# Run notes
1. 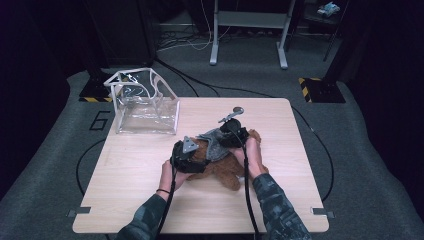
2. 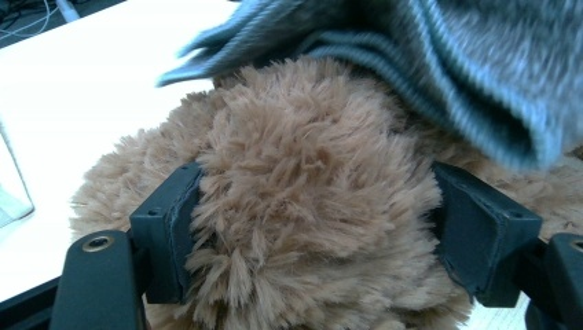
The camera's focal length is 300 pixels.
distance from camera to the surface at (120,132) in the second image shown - 23.3 cm
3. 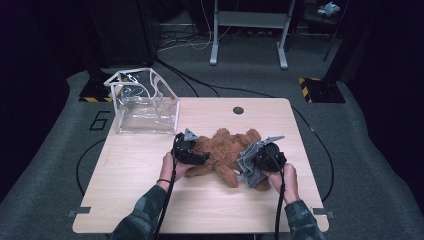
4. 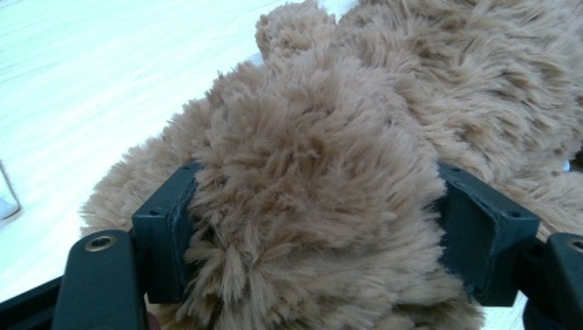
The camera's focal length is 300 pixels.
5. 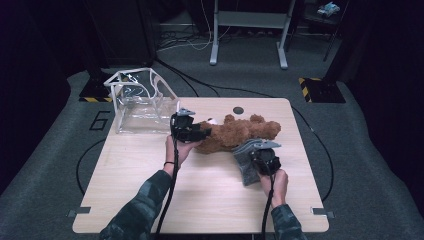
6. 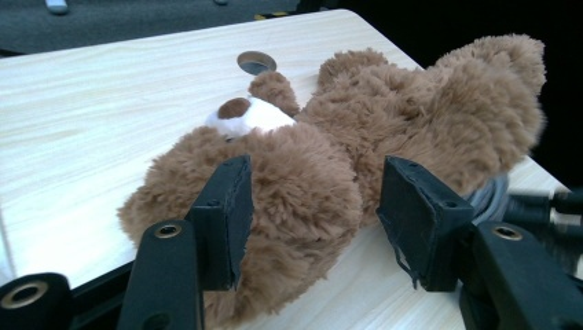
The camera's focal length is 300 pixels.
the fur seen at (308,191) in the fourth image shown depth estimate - 7.5 cm
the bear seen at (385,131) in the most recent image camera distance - 18.8 cm
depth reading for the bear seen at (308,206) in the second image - 7.3 cm
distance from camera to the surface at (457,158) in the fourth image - 9.9 cm
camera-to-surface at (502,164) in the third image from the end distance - 11.0 cm
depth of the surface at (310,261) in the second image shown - 6.6 cm
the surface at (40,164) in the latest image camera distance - 23.5 cm
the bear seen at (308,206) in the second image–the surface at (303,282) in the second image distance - 1.8 cm
